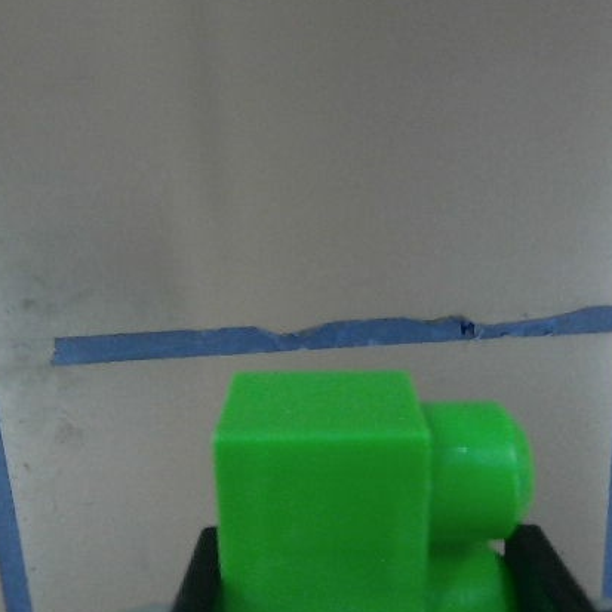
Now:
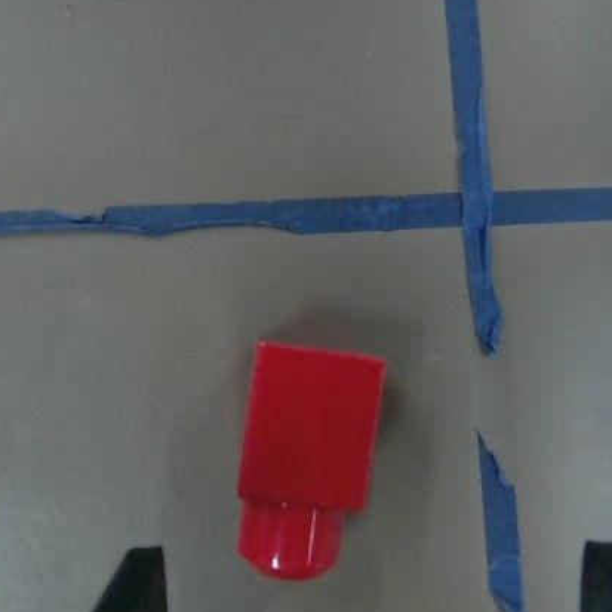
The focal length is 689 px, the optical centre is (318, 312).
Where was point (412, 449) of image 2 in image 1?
out of view
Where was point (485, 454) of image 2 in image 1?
out of view
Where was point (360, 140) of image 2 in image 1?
out of view
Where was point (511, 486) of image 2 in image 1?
out of view
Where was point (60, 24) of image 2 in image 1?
out of view
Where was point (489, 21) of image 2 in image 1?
out of view
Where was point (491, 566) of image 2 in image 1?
out of view
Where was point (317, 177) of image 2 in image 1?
out of view
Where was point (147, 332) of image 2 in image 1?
out of view
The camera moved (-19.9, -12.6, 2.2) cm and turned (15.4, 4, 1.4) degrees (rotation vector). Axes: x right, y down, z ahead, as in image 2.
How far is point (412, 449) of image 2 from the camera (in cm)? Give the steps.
Same point in image 1: out of view, so can't triangulate
Depth: about 19.8 cm
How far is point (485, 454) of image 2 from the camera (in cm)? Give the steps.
Same point in image 1: out of view, so can't triangulate
Depth: about 20.1 cm
